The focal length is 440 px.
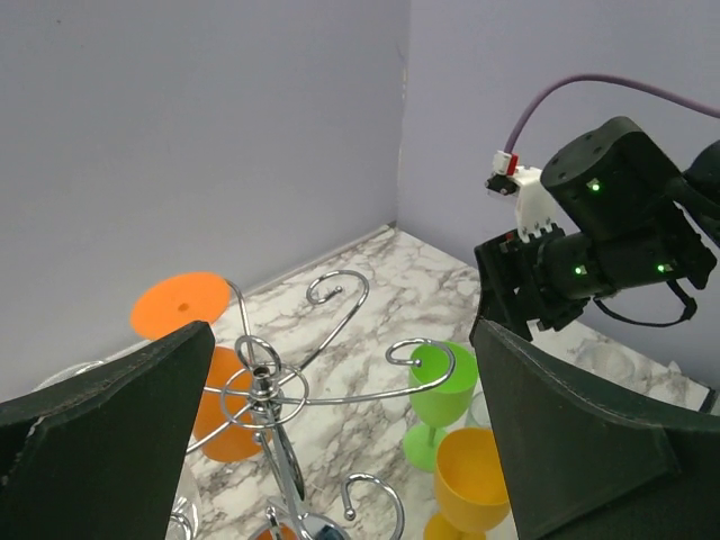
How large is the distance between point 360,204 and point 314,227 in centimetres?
13.9

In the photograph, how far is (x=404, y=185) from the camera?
1.089m

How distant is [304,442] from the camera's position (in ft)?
2.027

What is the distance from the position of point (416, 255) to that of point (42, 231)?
70.0 cm

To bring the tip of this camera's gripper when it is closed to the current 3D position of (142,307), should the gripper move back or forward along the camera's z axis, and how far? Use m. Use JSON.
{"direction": "forward", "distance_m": 0.189}

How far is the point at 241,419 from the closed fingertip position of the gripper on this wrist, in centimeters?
24.1

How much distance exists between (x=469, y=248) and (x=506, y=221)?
0.414 ft

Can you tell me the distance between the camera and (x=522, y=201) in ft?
1.284

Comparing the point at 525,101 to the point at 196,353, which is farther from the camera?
the point at 525,101

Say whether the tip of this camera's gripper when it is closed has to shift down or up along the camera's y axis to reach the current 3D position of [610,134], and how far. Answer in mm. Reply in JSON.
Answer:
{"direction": "up", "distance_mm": 111}

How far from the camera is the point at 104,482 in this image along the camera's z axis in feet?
0.287

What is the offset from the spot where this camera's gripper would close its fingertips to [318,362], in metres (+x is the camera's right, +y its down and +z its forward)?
(-0.069, 0.128, 0.592)

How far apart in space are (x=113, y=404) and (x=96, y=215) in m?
0.639

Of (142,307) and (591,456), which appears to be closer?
(591,456)

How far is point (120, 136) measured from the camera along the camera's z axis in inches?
23.68

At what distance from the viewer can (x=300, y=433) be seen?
2.066 feet

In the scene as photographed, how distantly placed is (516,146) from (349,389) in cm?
54.3

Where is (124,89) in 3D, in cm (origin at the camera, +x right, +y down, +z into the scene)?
(-31.7, -24.6, 57.7)

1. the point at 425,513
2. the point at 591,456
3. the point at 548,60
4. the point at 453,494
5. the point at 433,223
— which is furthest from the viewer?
the point at 433,223

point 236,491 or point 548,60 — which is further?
point 548,60

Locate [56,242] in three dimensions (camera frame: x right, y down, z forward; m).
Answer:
(-0.426, -0.046, 0.605)

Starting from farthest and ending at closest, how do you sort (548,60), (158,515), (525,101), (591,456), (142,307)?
(525,101) > (548,60) > (142,307) > (158,515) > (591,456)

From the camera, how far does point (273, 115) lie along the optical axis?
758mm

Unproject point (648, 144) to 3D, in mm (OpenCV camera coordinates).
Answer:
(178, -82, 273)

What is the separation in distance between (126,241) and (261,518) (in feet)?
1.464

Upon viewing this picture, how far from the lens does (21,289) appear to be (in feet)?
1.973

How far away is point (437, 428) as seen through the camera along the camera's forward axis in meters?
0.557
